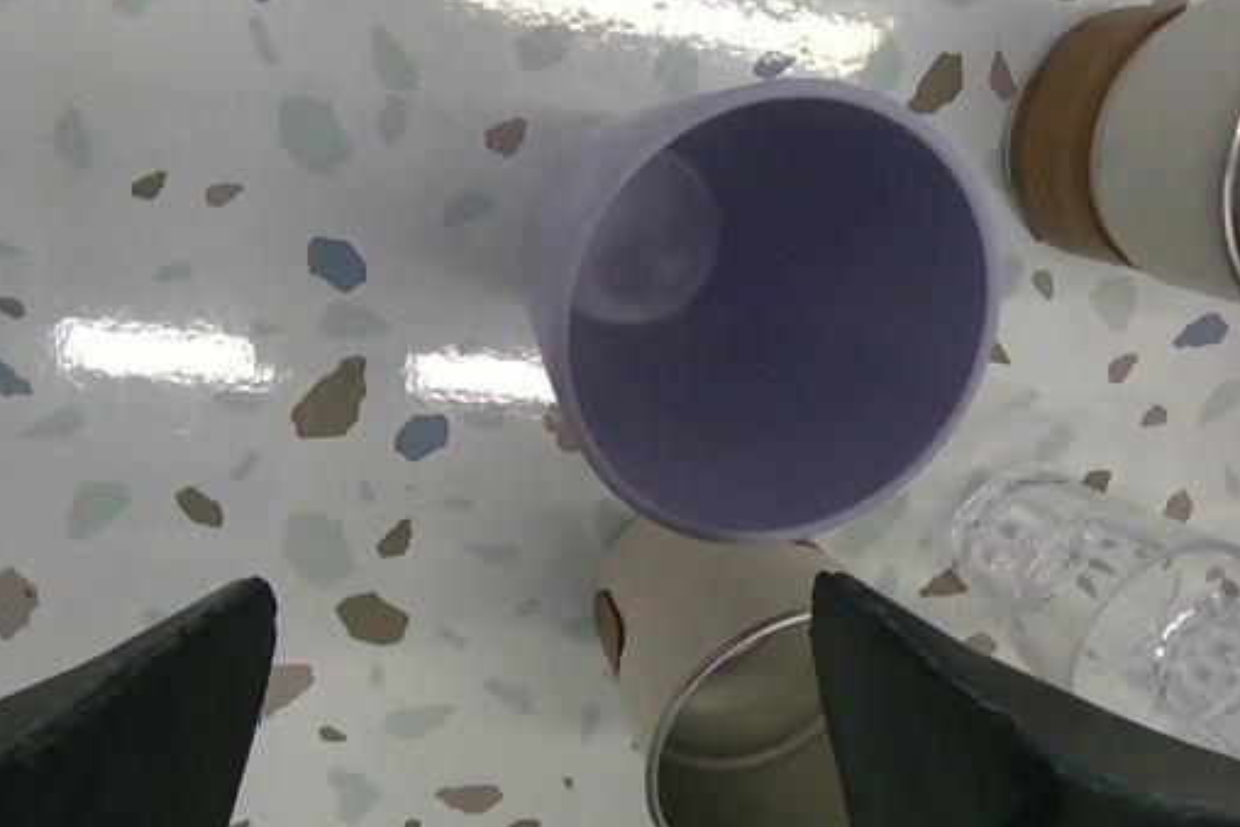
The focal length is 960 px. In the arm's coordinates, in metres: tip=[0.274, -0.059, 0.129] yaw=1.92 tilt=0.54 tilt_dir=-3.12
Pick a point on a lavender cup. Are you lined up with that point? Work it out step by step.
Lavender cup: at (757, 264)
Spot straight below the gripper: (474, 380)
Error right in the image ≈ 0.068 m
Error up in the image ≈ 0.034 m
Image right, in the arm's axes = (cos(yaw), sin(yaw)) = (cos(1.92), sin(1.92)) = (-0.342, 0.940)
Image up, in the arm's axes = (-sin(yaw), cos(yaw)) = (-0.940, -0.342)
Move = error right · image right + error up · image up = 0.068 · (-0.342, 0.940) + 0.034 · (-0.940, -0.342) = (-0.055, 0.052) m
Goal = tip + move = (0.274, -0.059) + (-0.055, 0.052) = (0.219, -0.007) m
Distance to move = √((-0.055)² + 0.052²) = 0.076 m
Lined up (within 0.02 m)? 0.076 ≥ 0.02, so no
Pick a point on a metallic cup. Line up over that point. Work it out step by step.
Metallic cup: at (1185, 140)
Spot straight below the gripper: (474, 380)
Error right in the image ≈ 0.145 m
Error up in the image ≈ 0.066 m
Image right, in the arm's axes = (cos(yaw), sin(yaw)) = (cos(1.92), sin(1.92)) = (-0.342, 0.940)
Image up, in the arm's axes = (-sin(yaw), cos(yaw)) = (-0.940, -0.342)
Move = error right · image right + error up · image up = 0.145 · (-0.342, 0.940) + 0.066 · (-0.940, -0.342) = (-0.112, 0.114) m
Goal = tip + move = (0.274, -0.059) + (-0.112, 0.114) = (0.162, 0.055) m
Distance to move = √((-0.112)² + 0.114²) = 0.160 m
Already lined up (within 0.02 m)? 0.160 ≥ 0.02, so no
